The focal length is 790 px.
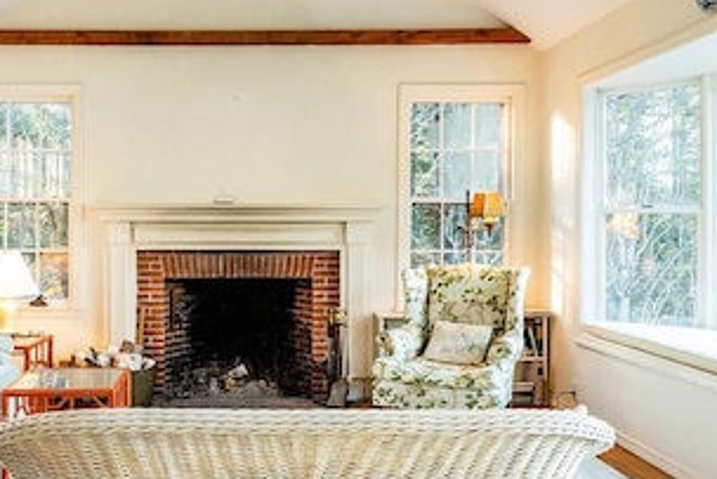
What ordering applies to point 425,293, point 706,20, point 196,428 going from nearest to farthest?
point 196,428 → point 706,20 → point 425,293

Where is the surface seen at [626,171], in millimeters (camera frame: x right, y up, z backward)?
(1656, 434, -5280)

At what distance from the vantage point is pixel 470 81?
586 centimetres

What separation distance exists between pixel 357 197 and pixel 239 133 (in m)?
0.97

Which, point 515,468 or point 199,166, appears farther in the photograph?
point 199,166

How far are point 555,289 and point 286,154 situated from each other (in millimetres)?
2085

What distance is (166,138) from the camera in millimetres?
5542

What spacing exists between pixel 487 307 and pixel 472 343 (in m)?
0.28

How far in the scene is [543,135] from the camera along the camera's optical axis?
5907 millimetres

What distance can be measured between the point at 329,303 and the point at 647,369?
2.13m

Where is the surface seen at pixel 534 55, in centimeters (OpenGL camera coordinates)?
(124, 133, -593)

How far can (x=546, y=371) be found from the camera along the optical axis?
18.7 ft

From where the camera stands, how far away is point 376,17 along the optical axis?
569 centimetres

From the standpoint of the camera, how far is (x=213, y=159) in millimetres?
5596

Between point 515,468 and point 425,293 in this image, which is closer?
point 515,468

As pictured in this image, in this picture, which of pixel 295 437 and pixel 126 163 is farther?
pixel 126 163

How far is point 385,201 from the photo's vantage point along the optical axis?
580 cm

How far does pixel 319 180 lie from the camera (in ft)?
18.8

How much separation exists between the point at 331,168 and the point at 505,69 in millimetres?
1449

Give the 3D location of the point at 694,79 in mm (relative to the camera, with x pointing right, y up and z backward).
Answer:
(1903, 927, -4871)

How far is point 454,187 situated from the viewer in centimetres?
593

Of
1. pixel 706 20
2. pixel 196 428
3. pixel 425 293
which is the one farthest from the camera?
pixel 425 293

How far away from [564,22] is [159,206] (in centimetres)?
294
